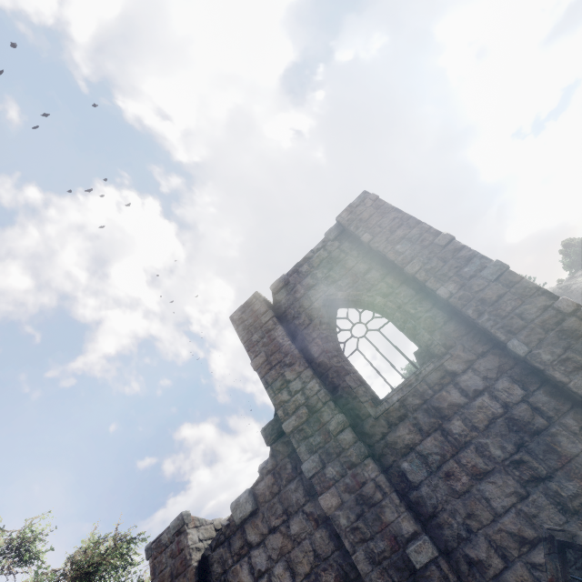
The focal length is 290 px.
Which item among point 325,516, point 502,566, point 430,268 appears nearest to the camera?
point 502,566

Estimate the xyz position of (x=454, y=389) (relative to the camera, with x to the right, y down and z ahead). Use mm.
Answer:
(3249, 1964, 5793)

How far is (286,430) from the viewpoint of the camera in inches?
265

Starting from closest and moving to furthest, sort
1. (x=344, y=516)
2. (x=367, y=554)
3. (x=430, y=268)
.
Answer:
(x=367, y=554)
(x=344, y=516)
(x=430, y=268)

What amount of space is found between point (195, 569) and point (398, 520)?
4797 mm

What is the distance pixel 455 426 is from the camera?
5504mm

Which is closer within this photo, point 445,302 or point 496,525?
point 496,525

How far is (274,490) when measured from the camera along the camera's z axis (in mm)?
6605

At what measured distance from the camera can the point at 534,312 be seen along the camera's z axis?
5480 millimetres

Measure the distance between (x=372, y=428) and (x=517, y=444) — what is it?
248 cm

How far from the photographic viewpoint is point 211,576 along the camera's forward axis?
6.44 metres

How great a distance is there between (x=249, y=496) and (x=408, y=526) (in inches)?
140

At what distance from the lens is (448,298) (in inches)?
250

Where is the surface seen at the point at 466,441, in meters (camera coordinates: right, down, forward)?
(3.20, 2.75, 5.32)

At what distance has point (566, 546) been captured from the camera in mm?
4395

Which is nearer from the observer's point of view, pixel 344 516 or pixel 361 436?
pixel 344 516

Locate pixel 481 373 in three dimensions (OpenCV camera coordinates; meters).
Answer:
(3.73, 1.61, 5.70)

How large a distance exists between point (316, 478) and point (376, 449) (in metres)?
1.37

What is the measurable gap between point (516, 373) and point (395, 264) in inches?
135

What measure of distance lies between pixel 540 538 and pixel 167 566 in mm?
7540

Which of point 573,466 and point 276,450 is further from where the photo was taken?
point 276,450

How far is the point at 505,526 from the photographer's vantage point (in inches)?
181

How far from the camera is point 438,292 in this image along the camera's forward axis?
649 cm
